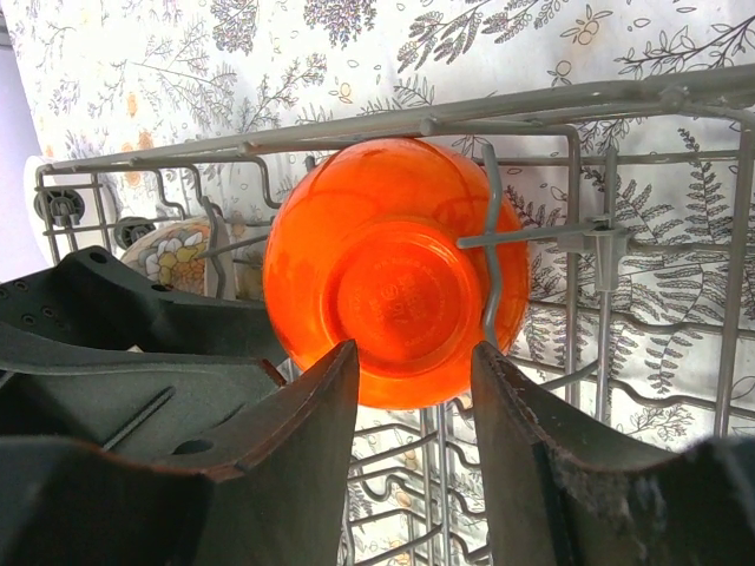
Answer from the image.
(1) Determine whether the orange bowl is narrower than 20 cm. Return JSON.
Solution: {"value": true}
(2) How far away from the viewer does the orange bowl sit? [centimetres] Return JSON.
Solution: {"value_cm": 16.2}
